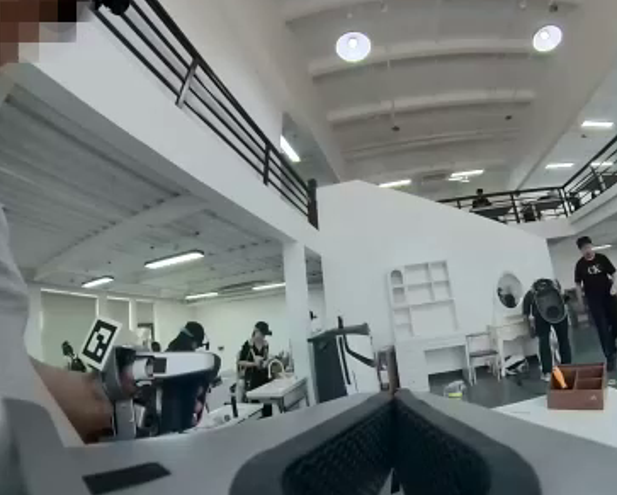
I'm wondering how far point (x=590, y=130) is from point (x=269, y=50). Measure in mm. They're about 8211 mm apart.
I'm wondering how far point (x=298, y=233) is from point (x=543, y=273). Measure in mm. They're about 3918 mm apart.
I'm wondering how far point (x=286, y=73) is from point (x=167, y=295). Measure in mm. They're about 6421 mm apart.
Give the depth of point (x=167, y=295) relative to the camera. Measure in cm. That's 743.7 cm.
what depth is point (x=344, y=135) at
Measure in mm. Maybe 6824 mm.
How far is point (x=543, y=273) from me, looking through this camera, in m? 2.924 m from the camera.
